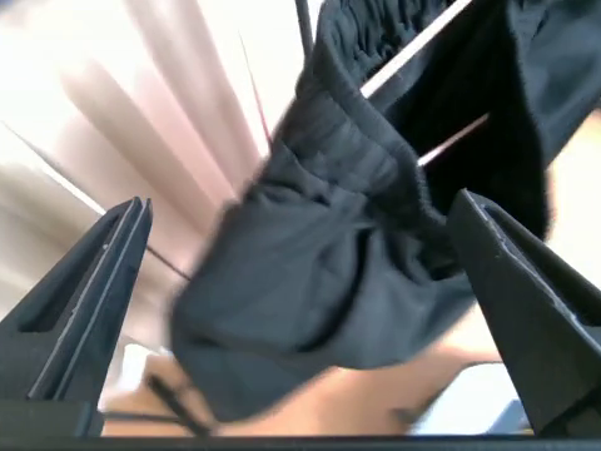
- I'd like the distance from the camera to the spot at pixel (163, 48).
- I'd estimate 72.8 cm.
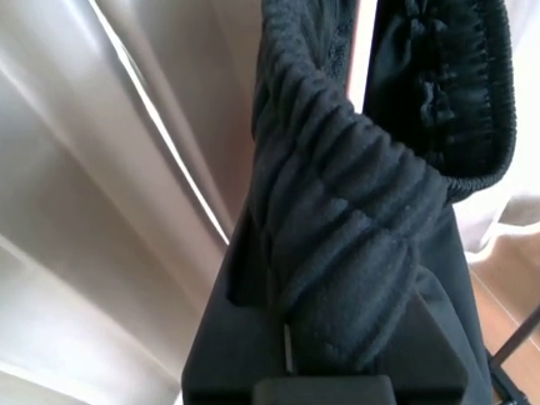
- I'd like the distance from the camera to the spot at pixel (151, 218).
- I'd estimate 56.9 cm.
